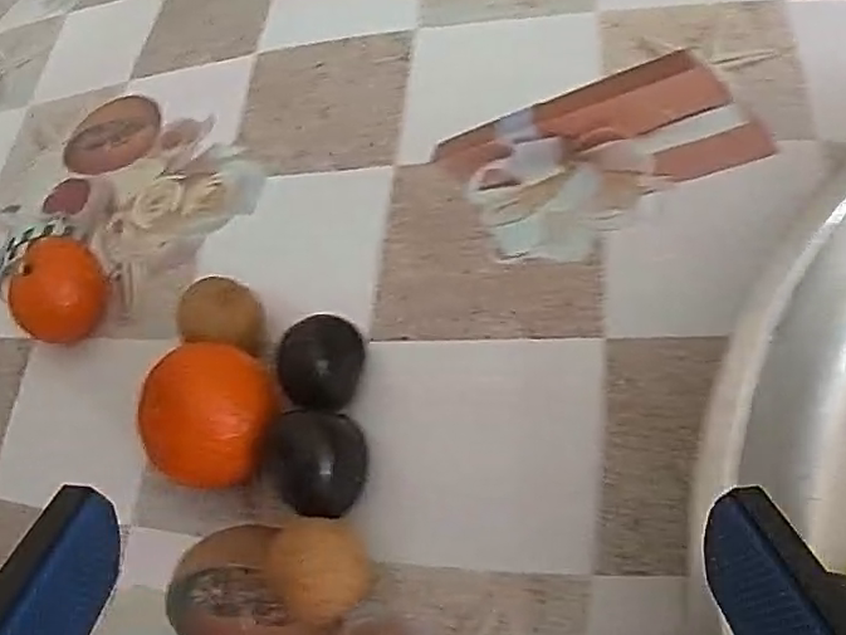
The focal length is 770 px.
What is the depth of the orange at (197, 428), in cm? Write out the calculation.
Real span ≈ 3.9 cm
Edge pixels: (179, 481), (228, 344)
Span in the image = √((228 − 179)² + (481 − 344)²) = 145 px
Distance from the camera = focal length × real span ÷ span in the image = 770 × 3.9 ÷ 145 = 20.7 cm
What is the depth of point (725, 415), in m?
0.148
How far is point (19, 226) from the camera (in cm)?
30.3
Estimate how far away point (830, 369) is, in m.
0.168
